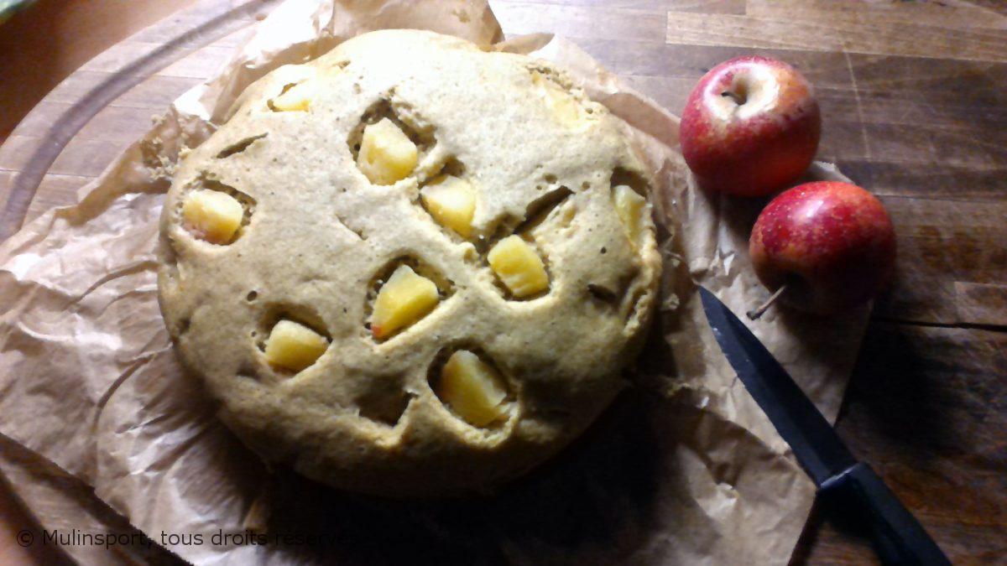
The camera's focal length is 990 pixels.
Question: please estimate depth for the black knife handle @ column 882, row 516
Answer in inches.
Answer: Estimated at 17.9 inches.

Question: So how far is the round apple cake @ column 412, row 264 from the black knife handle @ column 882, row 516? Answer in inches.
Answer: Looks like 9.6 inches.

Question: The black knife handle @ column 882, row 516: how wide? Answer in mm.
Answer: 20 millimetres wide.

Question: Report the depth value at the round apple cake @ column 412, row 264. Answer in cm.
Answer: It's about 44.6 centimetres away.

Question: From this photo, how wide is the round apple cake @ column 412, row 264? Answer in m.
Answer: The round apple cake @ column 412, row 264: about 0.226 metres.

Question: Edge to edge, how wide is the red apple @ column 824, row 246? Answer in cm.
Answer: It's about 7.2 centimetres across.

